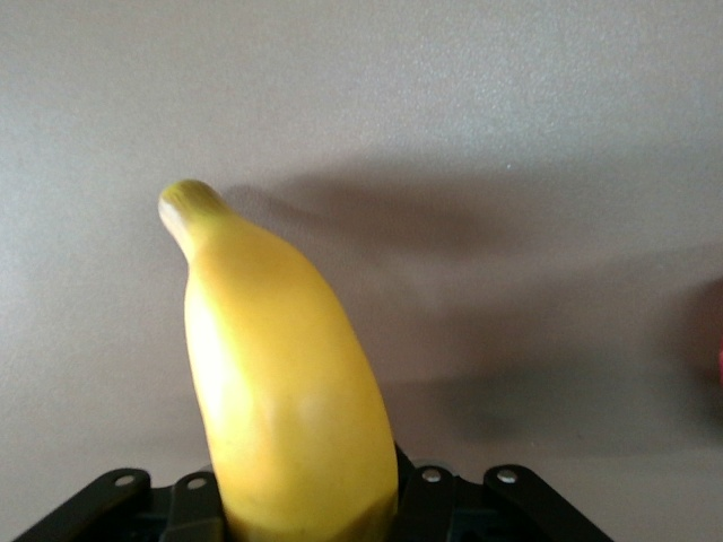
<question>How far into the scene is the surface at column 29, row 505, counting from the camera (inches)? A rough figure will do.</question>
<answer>approx. 8in</answer>
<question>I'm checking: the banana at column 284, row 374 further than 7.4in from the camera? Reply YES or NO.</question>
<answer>NO</answer>
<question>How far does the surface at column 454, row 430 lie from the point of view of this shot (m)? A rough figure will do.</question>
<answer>approx. 0.16m</answer>
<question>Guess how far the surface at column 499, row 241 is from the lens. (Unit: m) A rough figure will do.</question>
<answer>approx. 0.14m</answer>
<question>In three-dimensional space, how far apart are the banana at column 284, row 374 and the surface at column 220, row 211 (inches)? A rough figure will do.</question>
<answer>approx. 2in</answer>
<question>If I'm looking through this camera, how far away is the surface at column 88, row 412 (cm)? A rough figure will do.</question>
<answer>approx. 18cm</answer>
